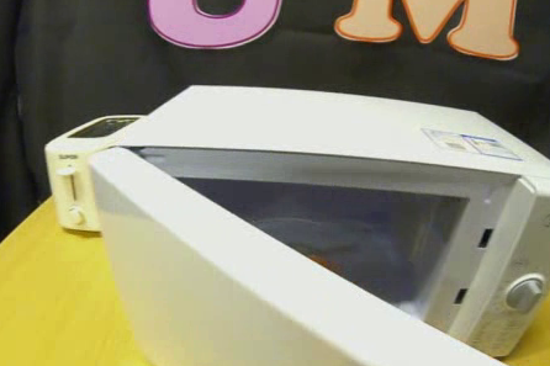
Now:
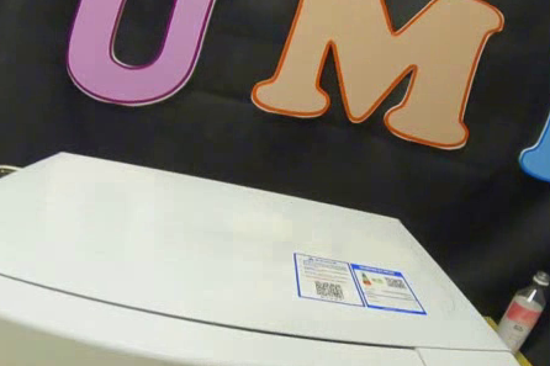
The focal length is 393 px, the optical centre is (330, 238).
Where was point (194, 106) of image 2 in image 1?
[282, 42]
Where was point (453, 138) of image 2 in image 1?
[506, 51]
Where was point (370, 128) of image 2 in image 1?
[437, 47]
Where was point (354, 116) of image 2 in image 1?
[423, 38]
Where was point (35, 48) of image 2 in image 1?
[110, 14]
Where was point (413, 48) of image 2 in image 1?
out of view
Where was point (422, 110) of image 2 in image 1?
[478, 30]
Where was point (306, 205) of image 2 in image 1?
[414, 104]
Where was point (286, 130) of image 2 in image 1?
[366, 54]
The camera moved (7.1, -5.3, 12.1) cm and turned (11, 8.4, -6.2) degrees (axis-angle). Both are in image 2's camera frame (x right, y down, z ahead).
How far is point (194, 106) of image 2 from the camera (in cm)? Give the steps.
Same point in image 1: (282, 42)
Lens distortion: too large to triangulate
Depth ≈ 55.3 cm
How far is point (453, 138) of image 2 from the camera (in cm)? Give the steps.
Same point in image 1: (506, 51)
Lens distortion: too large to triangulate
Depth ≈ 58.4 cm
